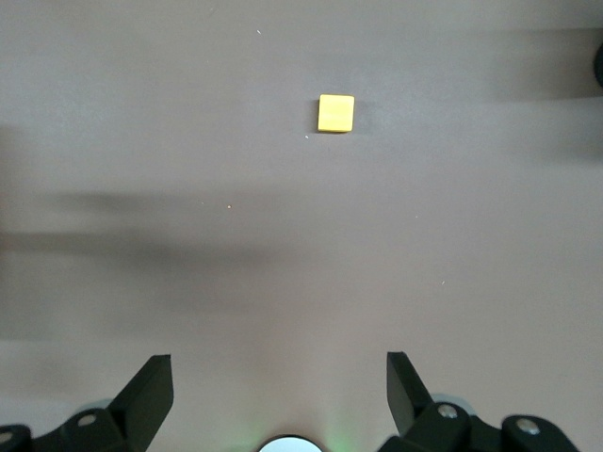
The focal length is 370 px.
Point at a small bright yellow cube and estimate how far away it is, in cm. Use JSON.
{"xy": [335, 108], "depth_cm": 52.8}
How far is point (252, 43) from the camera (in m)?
0.555
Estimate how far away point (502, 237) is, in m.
0.609
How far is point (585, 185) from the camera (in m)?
0.586
